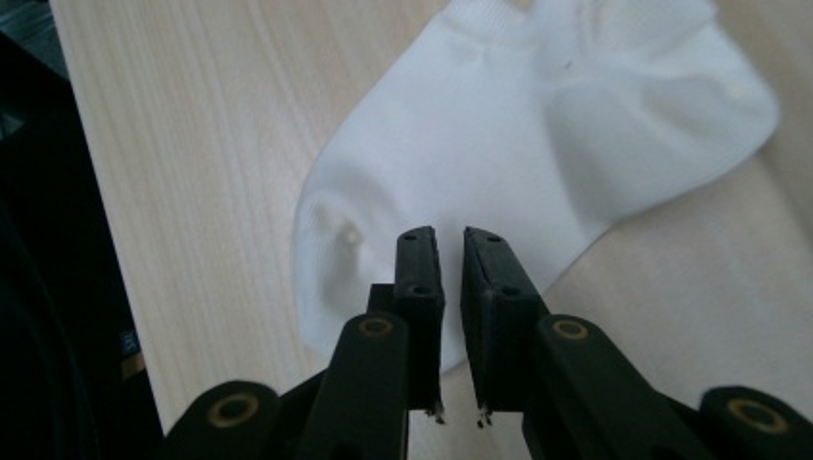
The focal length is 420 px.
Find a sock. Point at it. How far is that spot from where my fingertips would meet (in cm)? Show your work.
Where the fingertips would meet: pixel (439, 254), depth ≈ 11.2 cm
Sock: pixel (535, 152), depth ≈ 12.7 cm
Forward = object depth - fingertip depth = 12.7 - 11.2 = 1.5 cm
Right of the fingertips ≈ 3.1 cm
Down from the fingertips ≈ -3.0 cm
Total distance = √(forward² + right² + down²) = √(1.5² + 3.1² + (-3.0)²) = 4.6 cm
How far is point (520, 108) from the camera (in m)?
0.13
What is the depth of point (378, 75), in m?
0.14
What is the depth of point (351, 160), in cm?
13.9
